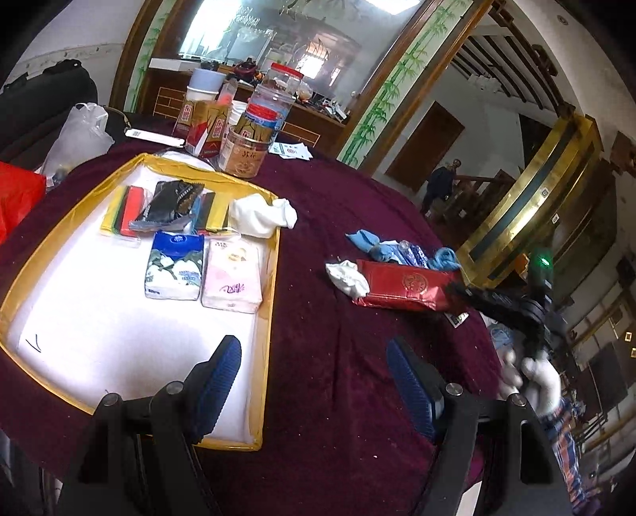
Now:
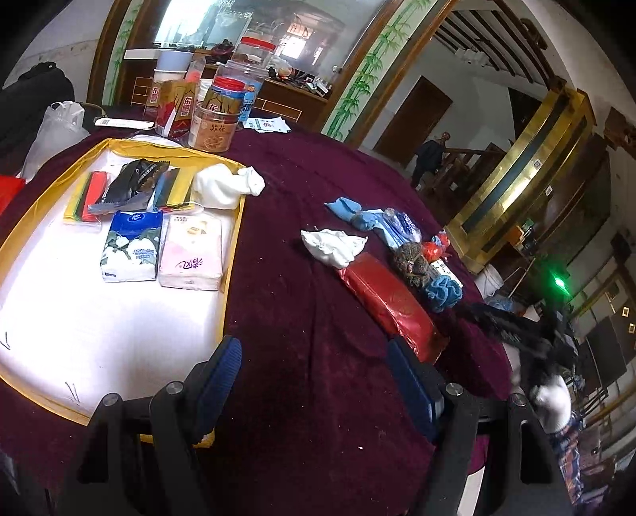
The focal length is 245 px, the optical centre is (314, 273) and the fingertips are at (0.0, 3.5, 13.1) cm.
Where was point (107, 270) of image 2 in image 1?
[151, 287]
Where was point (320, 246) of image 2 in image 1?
[344, 279]
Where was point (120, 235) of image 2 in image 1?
[164, 254]
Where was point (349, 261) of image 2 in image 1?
[368, 292]
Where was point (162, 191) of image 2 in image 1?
[200, 215]
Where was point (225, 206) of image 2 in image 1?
[260, 235]
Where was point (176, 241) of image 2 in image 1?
[219, 266]
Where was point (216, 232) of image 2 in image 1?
[254, 259]
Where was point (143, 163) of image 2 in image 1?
[181, 184]
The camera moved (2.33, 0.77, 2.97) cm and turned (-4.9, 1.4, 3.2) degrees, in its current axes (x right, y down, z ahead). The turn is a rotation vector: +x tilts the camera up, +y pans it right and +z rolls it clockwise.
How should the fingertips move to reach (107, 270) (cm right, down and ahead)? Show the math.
Match in image 1: (151, 287)
Lens distortion: too large to triangulate
Depth ≈ 14.6 cm
Right of the camera ≈ -16.9 cm
Down from the camera ≈ -0.2 cm
Offset = (right, down, depth) - fingertips = (-16.9, -0.2, 14.6) - (0.0, 3.5, 13.1) = (-16.9, -3.7, 1.5) cm
Between the fingers? no
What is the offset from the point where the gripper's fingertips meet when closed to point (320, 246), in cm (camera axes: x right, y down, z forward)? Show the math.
Match in image 1: (344, 279)
Lens distortion: small
Corrected for the turn = (344, 279) rotated by (4.9, -1.4, -3.2) degrees = (338, 257)
Disparity in x = 338 - 320 = 18 px
Pixels from centre = 338 - 314 = 24 px
Depth = (focal length * move right - pixels from centre * move ahead) / disparity = (245 * 2.33 - 24 * 2.97) / 18 = (570.85 - 71.28) / 18 = 499.57 / 18 = 27.8 cm
Right of the camera = (x - centre x) * depth / focal length = (320 - 314) * 27.8 / 245 = 0.7 cm
Down from the camera = (y - centre y) * depth / focal length = (246 - 273) * 27.8 / 245 = -3.1 cm
Offset = (right, down, depth) - fingertips = (0.7, -3.1, 27.8) - (0.0, 3.5, 13.1) = (0.7, -6.6, 14.7) cm
Between the fingers? no
